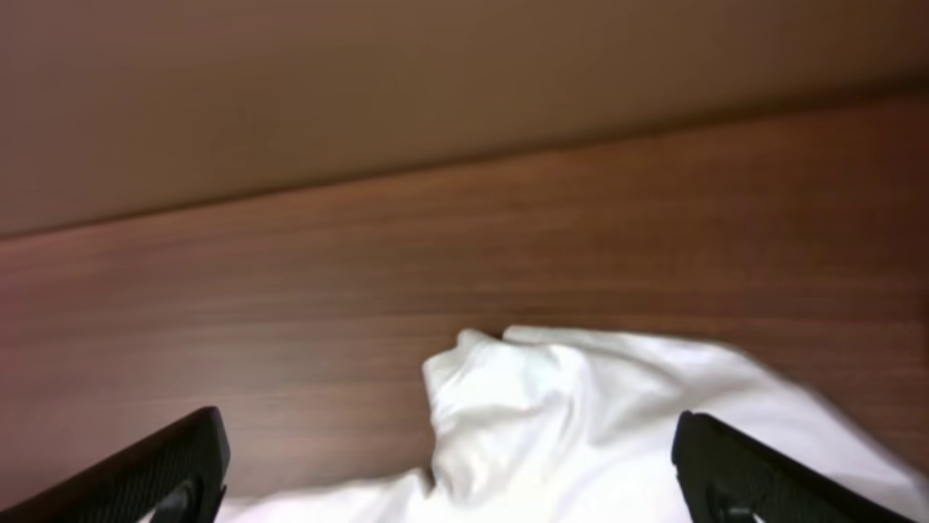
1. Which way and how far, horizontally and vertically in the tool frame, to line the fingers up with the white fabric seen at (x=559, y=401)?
Right: 0.050 m and down: 0.094 m
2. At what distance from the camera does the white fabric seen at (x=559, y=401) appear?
Roughly 0.240 m
